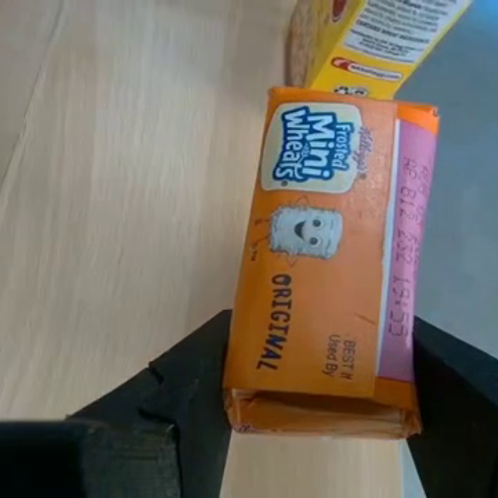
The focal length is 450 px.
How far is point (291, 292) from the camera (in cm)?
8.4
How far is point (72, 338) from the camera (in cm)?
18.5
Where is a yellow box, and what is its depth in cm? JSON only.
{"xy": [358, 40], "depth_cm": 18.7}
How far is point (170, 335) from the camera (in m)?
0.196
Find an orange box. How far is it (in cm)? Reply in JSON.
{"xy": [318, 360], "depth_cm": 8.0}
